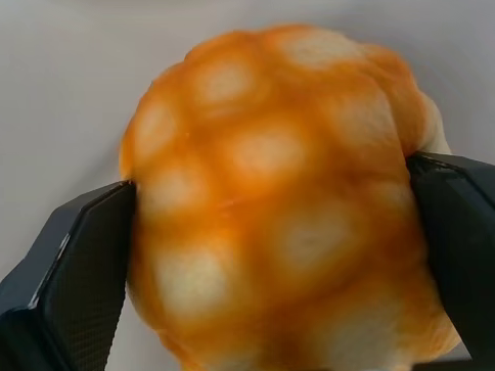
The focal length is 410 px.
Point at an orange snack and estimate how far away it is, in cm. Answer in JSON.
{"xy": [279, 245], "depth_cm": 7.0}
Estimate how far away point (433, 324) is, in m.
0.08
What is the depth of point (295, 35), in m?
0.09
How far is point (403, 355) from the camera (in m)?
0.08
